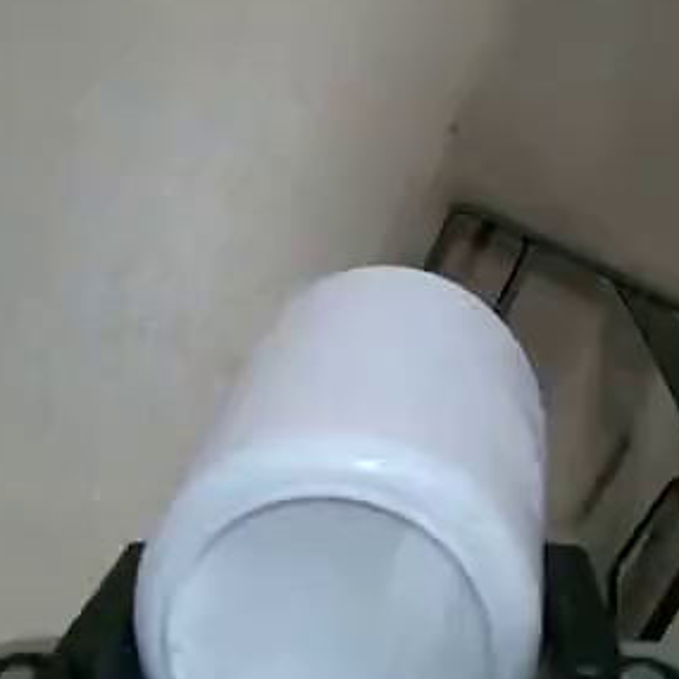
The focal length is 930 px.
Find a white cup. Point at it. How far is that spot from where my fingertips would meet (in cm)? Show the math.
Where the fingertips would meet: at (360, 584), depth ≈ 15.6 cm
White cup: at (339, 594), depth ≈ 12.2 cm
Ahead = object depth - fingertip depth = 12.2 - 15.6 = -3.4 cm
Right of the fingertips ≈ -0.1 cm
Down from the fingertips ≈ -1.0 cm
Distance = sqrt(ahead^2 + right^2 + down^2) = sqrt((-3.4)^2 + (-0.1)^2 + (-1.0)^2) = 3.5 cm
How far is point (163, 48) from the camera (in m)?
0.30
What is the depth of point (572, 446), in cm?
31.8
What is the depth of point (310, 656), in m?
0.12
